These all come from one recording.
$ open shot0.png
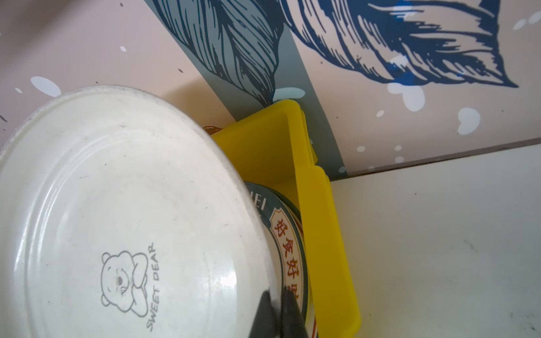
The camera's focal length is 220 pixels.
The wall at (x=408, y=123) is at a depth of 204mm.
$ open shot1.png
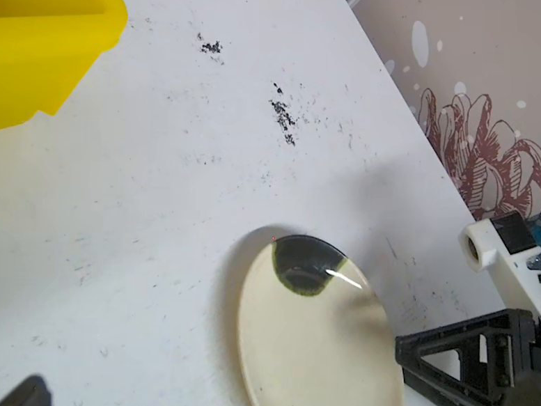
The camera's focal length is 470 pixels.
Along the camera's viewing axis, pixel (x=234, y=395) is 295mm out.
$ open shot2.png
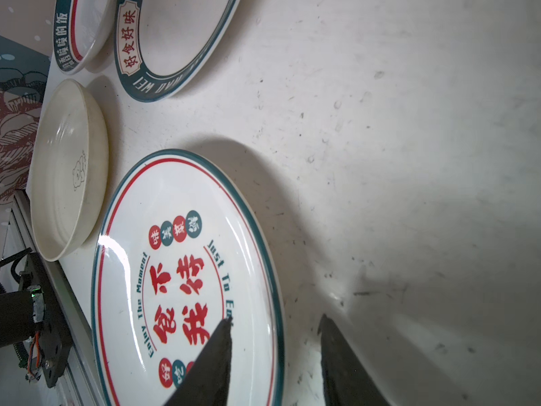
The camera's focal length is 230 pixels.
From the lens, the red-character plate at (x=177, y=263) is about 171mm away.
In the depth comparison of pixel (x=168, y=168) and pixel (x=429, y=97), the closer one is pixel (x=429, y=97).
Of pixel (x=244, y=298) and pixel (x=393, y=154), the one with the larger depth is pixel (x=244, y=298).
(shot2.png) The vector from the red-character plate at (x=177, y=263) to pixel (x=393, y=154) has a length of 155mm.
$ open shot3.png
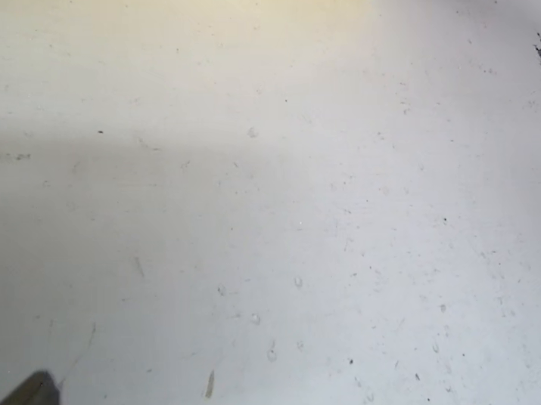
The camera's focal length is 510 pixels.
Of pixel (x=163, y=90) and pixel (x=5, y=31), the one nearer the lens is pixel (x=5, y=31).
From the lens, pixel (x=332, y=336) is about 240mm away.
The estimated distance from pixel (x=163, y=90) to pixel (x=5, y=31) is 66mm.
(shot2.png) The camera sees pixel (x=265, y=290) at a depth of 109mm.
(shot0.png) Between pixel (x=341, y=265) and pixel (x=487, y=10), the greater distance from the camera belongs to pixel (x=487, y=10).
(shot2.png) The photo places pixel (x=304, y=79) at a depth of 123mm.
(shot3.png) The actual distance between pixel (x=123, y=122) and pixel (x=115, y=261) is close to 55mm.
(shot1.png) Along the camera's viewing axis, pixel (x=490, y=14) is 610mm out.
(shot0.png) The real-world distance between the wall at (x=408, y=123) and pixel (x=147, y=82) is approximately 243mm.
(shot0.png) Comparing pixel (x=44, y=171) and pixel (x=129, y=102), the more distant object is pixel (x=44, y=171).
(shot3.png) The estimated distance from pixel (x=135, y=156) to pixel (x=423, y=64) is 232mm.
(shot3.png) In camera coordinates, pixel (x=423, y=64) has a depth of 356mm.
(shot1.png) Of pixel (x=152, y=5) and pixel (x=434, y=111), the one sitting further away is pixel (x=434, y=111).
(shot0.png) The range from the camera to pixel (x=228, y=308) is 106mm.
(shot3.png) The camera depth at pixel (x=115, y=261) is 198mm.
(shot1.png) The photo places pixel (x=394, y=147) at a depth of 566mm.
